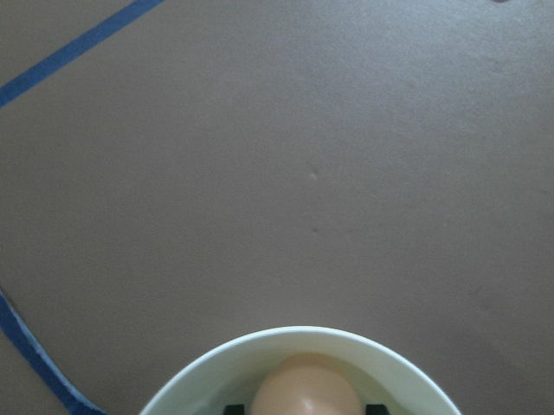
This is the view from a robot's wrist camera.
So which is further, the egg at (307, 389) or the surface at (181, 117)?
The surface at (181, 117)
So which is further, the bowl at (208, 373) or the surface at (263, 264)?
The surface at (263, 264)
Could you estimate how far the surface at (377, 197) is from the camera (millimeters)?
204 mm
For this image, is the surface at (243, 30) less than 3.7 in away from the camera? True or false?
False
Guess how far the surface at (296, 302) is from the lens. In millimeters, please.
184 mm
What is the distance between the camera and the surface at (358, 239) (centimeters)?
19.6 cm
